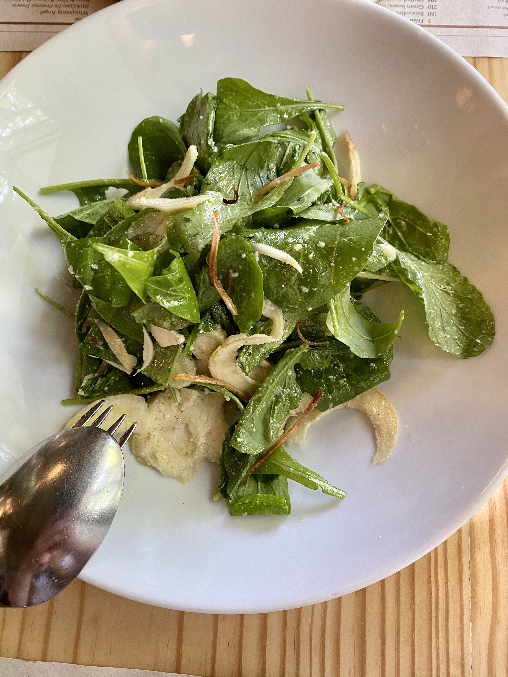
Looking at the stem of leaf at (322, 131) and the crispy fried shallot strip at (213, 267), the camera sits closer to the crispy fried shallot strip.
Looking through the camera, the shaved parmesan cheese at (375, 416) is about 26.1 cm away.
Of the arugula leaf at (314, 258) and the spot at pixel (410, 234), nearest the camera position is the arugula leaf at (314, 258).
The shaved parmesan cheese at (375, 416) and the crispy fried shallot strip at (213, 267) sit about 9.9 cm from each other.
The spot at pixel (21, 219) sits 26.2 cm from the camera.
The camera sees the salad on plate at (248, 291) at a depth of 23.6 cm.
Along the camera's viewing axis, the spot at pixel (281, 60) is 27.1 cm out.
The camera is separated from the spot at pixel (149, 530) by 25.2 cm.
